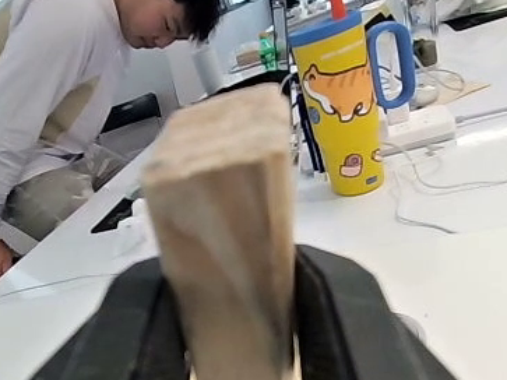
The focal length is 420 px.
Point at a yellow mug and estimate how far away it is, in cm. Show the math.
Position in the image: (338, 64)
Edge pixels: (345, 18), (383, 172)
Span in pixels = sqrt((383 - 345)^2 + (172 - 18)^2) = 159 px
Actual span ≈ 17.3 cm
Depth = focal length * actual span / span in pixels = 420 * 17.3 / 159 = 45.7 cm
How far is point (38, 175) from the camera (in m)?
0.97
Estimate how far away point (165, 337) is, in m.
0.07
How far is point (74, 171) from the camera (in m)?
1.01
